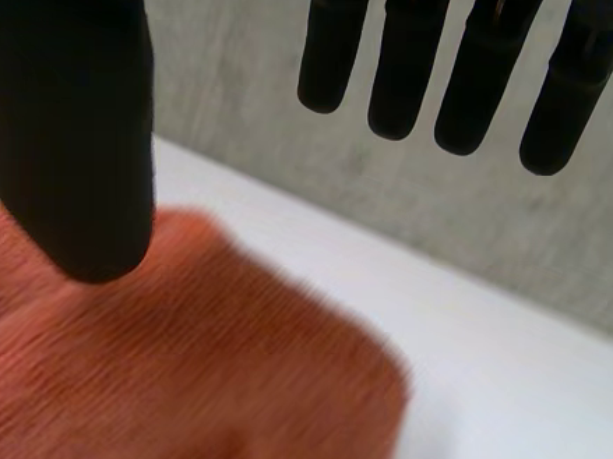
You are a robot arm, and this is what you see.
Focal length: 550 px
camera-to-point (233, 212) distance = 54.2 cm.
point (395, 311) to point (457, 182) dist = 21.7 cm.
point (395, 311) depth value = 45.7 cm.
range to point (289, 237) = 52.7 cm.
